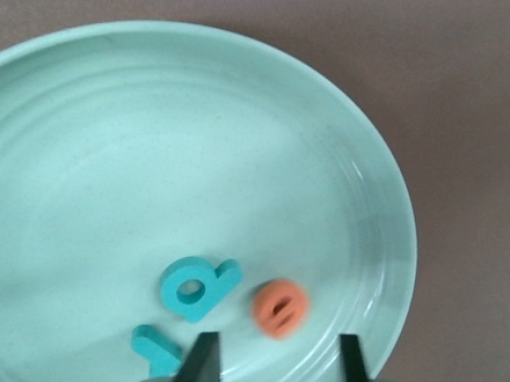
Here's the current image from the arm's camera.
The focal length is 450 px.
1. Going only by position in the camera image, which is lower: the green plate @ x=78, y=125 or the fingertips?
the fingertips
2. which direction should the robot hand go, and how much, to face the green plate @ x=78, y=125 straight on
7.1cm to the left, 8.5cm up
